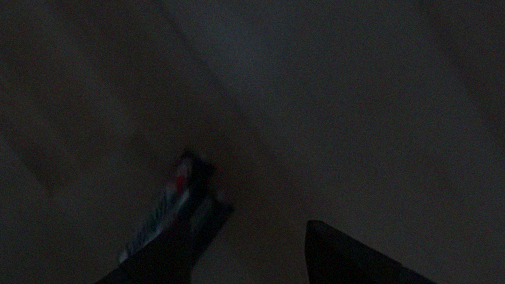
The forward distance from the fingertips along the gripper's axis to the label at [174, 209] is 2.1 cm.
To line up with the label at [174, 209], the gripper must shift left.
